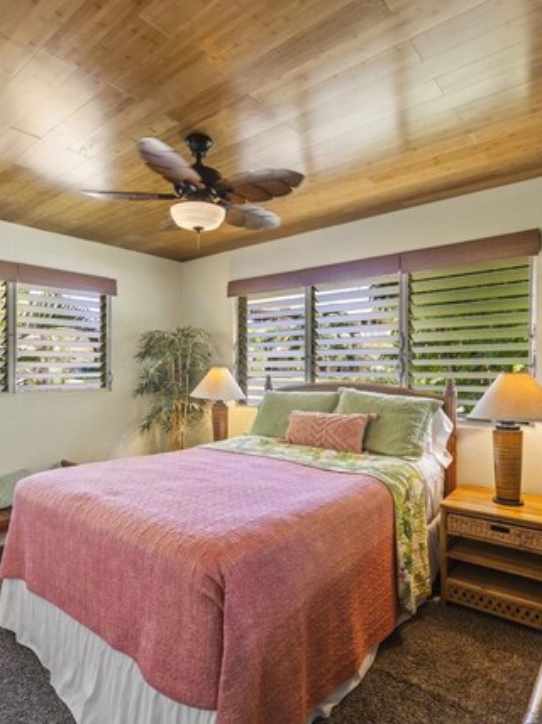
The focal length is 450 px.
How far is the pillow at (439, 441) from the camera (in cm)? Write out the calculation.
Edge pixels: (441, 407), (439, 463)
Physical size ≈ 36.3 cm
Size in the image = √((441 - 439)² + (463 - 407)²) = 56 px
Distance = focal length · physical size / size in the image = 450 · 36.3 / 56 = 291.7 cm
